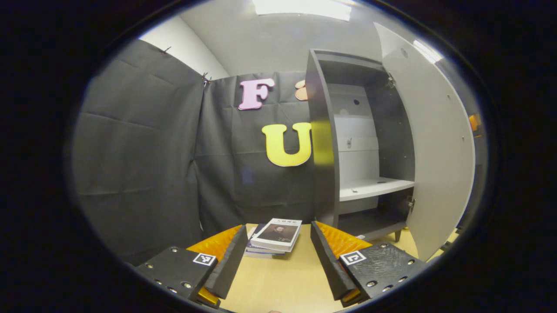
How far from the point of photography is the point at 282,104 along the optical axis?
0.968m

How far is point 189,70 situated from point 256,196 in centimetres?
126.3

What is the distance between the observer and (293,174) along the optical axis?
890 mm

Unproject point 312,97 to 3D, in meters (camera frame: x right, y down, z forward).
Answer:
(0.165, -0.323, 0.583)

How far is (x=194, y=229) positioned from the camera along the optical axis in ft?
2.269

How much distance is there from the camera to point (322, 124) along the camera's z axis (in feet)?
1.574

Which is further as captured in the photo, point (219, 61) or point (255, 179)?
point (219, 61)

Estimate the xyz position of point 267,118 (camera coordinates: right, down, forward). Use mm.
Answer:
(-66, -318, 954)

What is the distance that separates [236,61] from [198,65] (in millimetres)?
900

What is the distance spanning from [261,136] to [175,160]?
59.3 cm

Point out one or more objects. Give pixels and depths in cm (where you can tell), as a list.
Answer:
- grey cabinet (323, 143): 49.3 cm
- wooden table (278, 282)

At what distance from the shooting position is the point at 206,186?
2.865 ft

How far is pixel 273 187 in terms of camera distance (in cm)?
89.0

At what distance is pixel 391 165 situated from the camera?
0.524 m

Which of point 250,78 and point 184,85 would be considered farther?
point 250,78

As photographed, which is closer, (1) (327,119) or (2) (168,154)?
(1) (327,119)

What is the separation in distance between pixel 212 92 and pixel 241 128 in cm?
50.4

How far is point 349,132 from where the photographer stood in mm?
670
